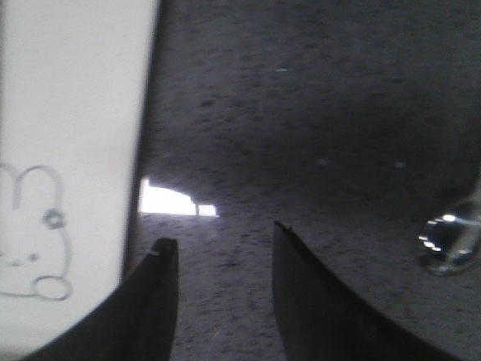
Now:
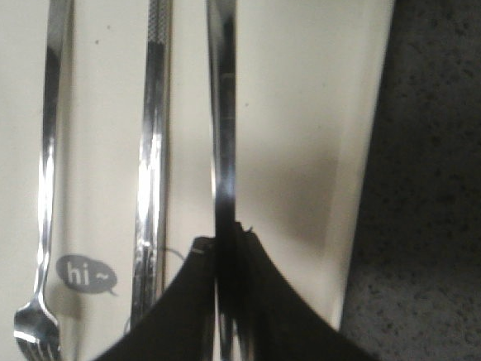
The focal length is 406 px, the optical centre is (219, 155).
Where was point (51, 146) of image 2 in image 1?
out of view
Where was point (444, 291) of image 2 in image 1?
[208, 172]
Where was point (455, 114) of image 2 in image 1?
[203, 45]
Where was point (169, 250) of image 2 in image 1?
[0, 166]
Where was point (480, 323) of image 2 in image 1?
[233, 192]
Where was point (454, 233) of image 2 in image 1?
[210, 129]
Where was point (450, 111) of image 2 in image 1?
[200, 43]
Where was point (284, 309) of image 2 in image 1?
on the gripper
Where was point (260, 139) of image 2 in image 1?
[70, 68]
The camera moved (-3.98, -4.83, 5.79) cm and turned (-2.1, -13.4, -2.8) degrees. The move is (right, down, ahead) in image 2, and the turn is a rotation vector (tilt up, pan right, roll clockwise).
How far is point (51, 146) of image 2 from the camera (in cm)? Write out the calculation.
Match in image 1: out of view, so can't triangulate
Depth ≈ 18.7 cm
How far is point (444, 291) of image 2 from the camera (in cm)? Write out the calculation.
Match in image 1: (208, 172)
Lens distortion: small
With the camera's turn undone = (208, 172) rotated by (2.1, 13.4, 2.8) degrees = (304, 159)
Parallax in x = 304 − 444 = -140 px
Pixels from centre = 304 − 219 = 85 px
Depth = (focal length × move right − pixels from centre × move ahead) / parallax = (406 × (-3.98) − 85 × 5.79) / (-140) = (-1615.88 − 492.15) / (-140) = -2108.03 / (-140) = 15.1 cm
